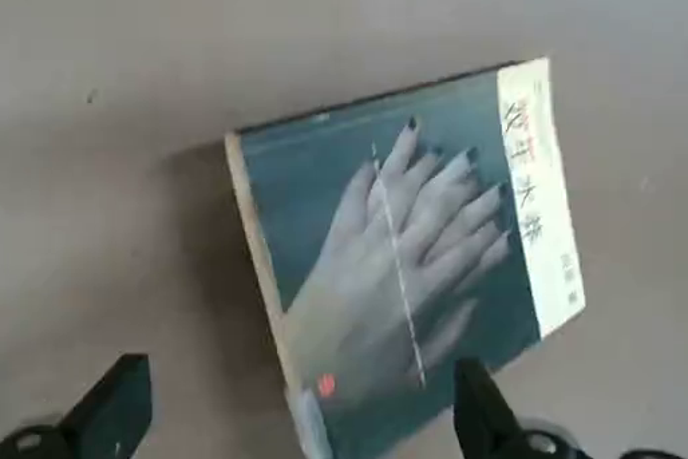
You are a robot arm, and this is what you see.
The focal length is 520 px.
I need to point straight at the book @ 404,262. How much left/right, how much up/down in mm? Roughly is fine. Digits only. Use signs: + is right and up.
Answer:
(41, 6)
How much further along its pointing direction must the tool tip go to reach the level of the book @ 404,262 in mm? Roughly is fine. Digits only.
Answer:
100
